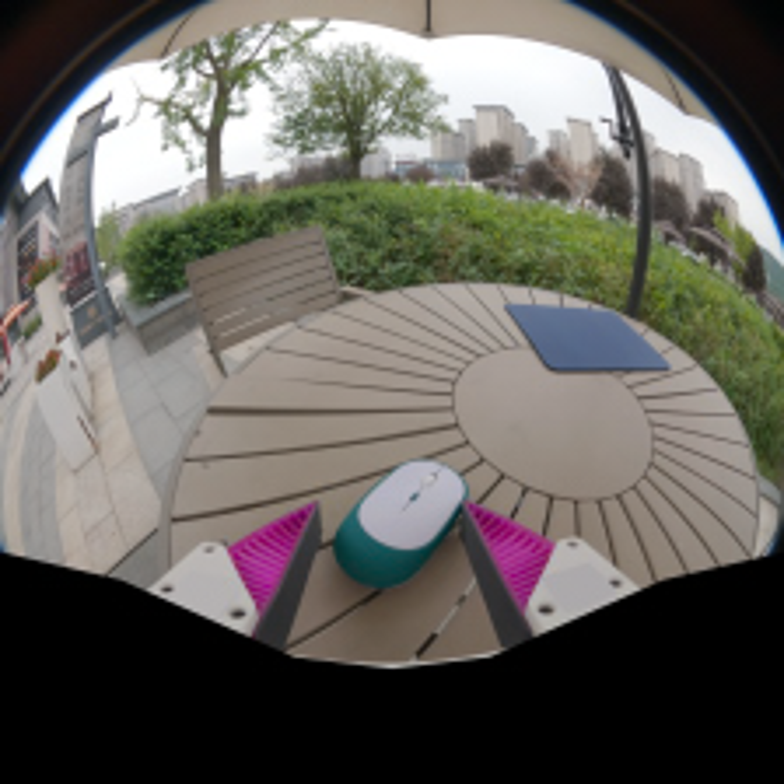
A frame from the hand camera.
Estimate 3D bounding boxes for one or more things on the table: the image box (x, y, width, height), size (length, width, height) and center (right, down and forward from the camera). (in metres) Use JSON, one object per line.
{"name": "teal and white mouse", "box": [332, 462, 137, 126], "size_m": [0.091, 0.052, 0.036], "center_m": [0.008, 0.084, 0.178]}

